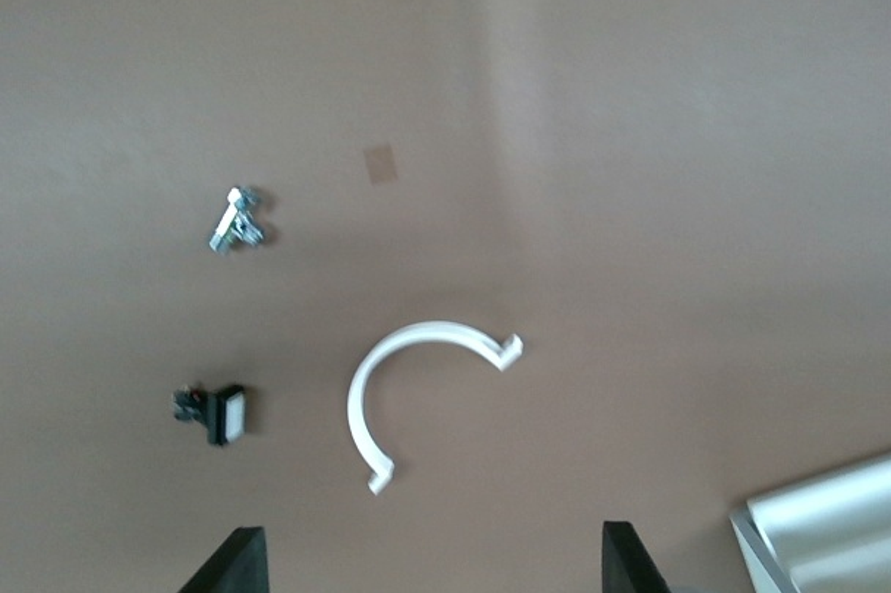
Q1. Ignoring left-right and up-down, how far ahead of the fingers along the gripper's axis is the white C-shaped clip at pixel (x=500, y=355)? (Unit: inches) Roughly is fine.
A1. Approximately 13 in.

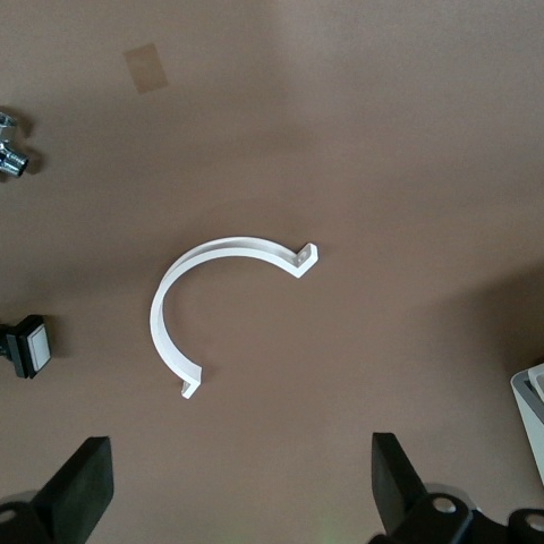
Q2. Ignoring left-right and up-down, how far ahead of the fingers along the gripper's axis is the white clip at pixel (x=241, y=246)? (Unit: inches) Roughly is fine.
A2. Approximately 9 in.

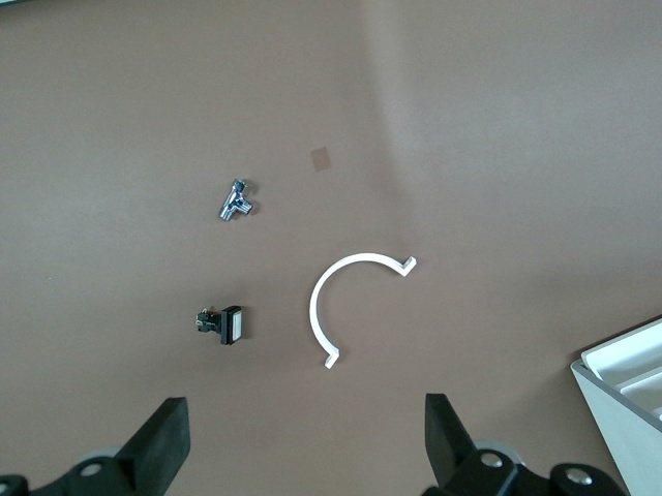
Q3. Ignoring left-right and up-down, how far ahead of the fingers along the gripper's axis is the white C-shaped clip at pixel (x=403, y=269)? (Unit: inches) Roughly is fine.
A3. Approximately 15 in.

